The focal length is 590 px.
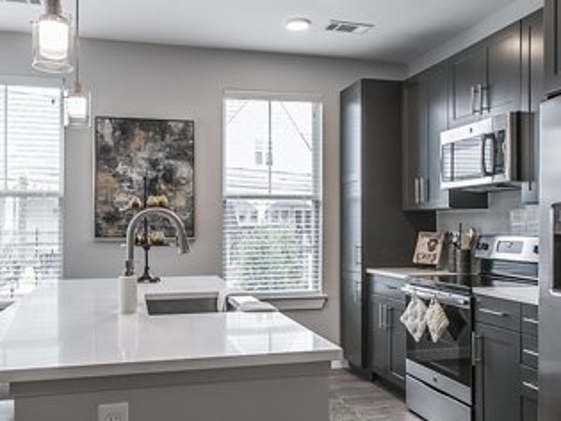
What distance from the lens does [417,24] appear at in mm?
4465

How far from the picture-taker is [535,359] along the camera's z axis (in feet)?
9.26

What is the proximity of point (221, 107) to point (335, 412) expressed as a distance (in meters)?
2.63

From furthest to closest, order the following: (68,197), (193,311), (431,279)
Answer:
1. (68,197)
2. (431,279)
3. (193,311)

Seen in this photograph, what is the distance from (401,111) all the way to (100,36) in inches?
99.0

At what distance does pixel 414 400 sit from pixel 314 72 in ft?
9.52

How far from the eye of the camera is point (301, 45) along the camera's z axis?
5.00 m

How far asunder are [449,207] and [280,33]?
188cm

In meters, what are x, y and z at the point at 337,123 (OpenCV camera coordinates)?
(0.51, -0.78, 5.34)

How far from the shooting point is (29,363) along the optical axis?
1414 millimetres

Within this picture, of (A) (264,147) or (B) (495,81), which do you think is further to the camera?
(A) (264,147)

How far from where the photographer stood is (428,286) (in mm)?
3841

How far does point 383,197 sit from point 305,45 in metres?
1.43

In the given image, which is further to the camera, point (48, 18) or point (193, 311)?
point (193, 311)

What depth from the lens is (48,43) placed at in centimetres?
211

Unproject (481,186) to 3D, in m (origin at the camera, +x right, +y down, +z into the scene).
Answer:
(1.30, -0.15, 3.83)

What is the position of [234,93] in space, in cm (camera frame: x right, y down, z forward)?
(-40, -100, 508)

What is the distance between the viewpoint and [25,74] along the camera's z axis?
15.3 ft

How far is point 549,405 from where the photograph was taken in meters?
2.45

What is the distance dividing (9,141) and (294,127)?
2.34m

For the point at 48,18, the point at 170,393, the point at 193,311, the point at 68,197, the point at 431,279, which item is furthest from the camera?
the point at 68,197

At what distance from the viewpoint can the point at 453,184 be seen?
411cm

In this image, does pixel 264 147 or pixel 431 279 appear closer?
pixel 431 279
